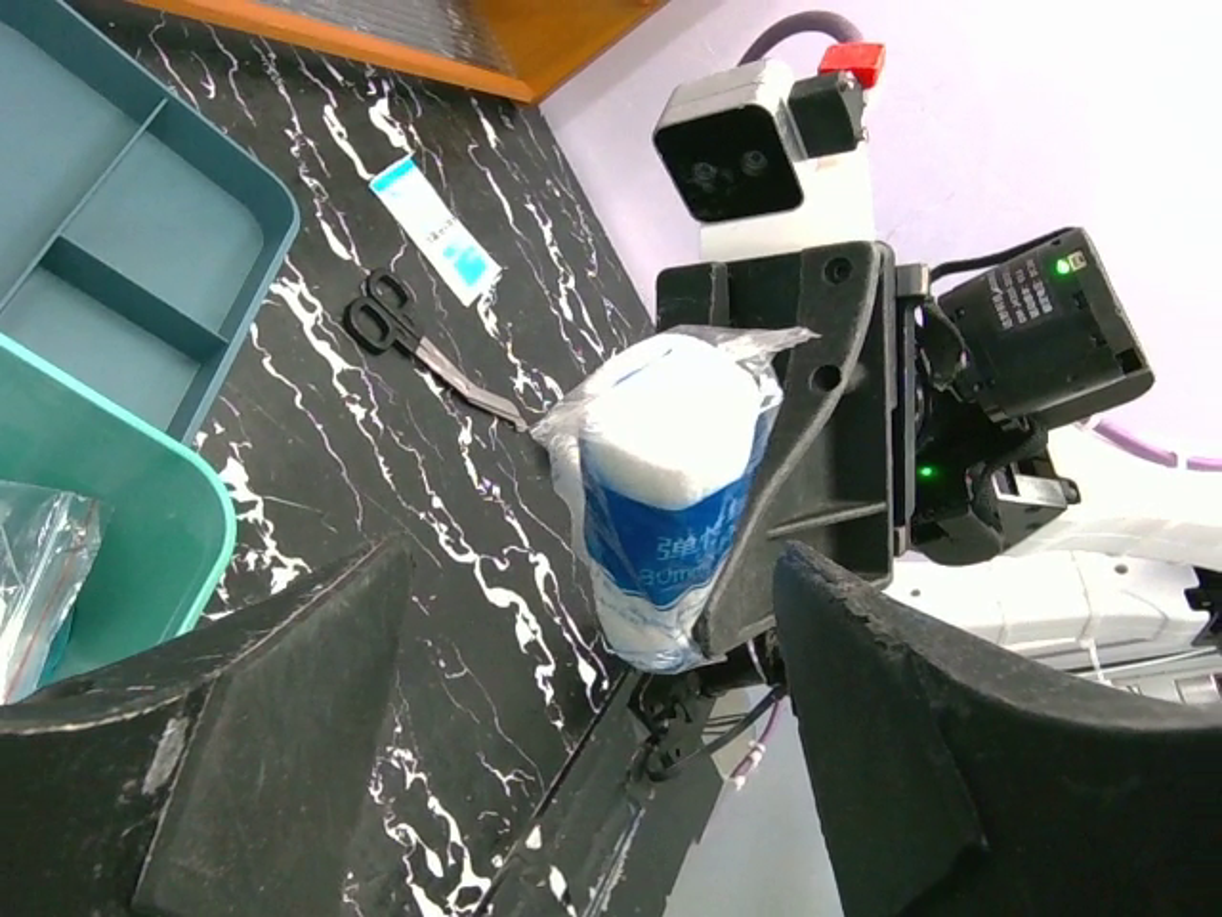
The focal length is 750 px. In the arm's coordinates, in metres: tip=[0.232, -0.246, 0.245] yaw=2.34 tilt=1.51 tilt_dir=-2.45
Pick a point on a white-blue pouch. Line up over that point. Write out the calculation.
White-blue pouch: pixel (655, 444)
Going straight down, the gripper lands at: (587, 558)
Gap right in the image ≈ -0.022 m (as if seen from straight overhead; perspective puts the point's pixel right of the landing spot)
Gap up in the image ≈ 0.002 m
Image right, in the arm's axes = (cos(yaw), sin(yaw)) = (cos(2.34), sin(2.34)) = (-0.696, 0.718)
Image up, in the arm's axes = (-sin(yaw), cos(yaw)) = (-0.718, -0.696)
Move = gap right * image right + gap up * image up = -0.022 * (-0.696, 0.718) + 0.002 * (-0.718, -0.696) = (0.014, -0.017) m
Target = tip + move = (0.232, -0.246) + (0.014, -0.017) = (0.246, -0.263) m
Length of the move = sqrt(0.014^2 + (-0.017)^2) = 0.022 m
Lined up before moving (within 0.02 m)? 0.022 >= 0.02, so no
